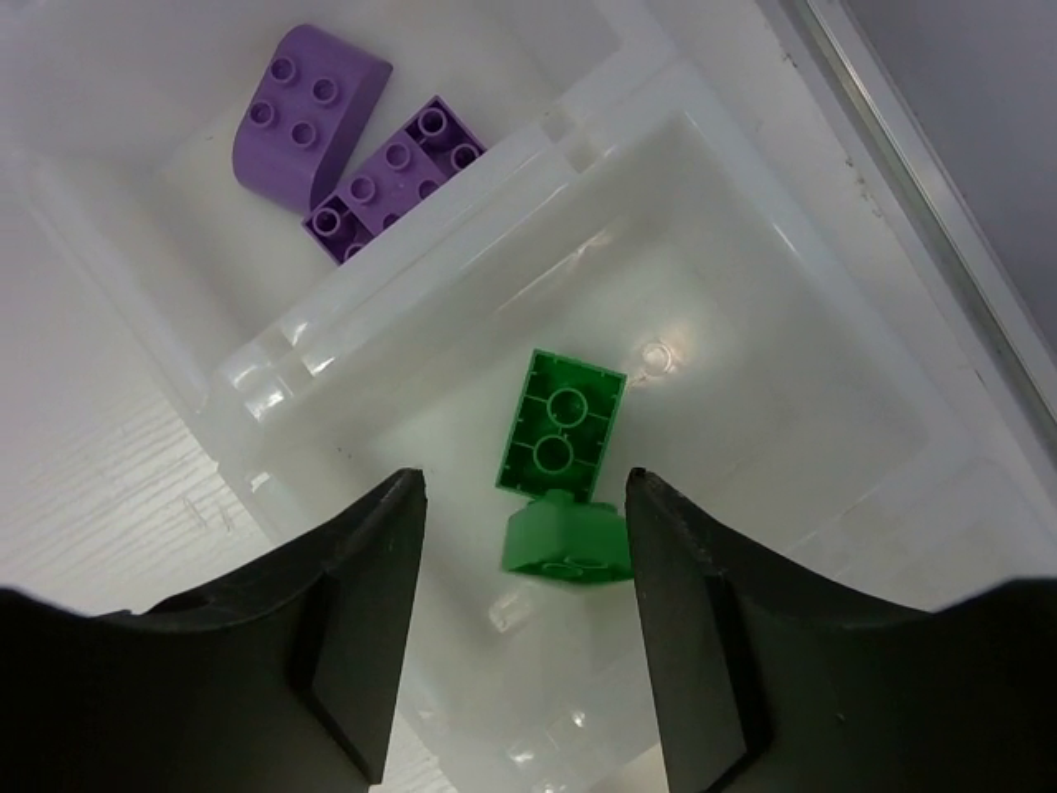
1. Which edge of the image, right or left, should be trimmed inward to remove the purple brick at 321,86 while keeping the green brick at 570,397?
left
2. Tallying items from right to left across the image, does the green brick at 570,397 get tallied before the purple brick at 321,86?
yes
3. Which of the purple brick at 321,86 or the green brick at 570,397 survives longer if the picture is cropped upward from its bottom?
the purple brick
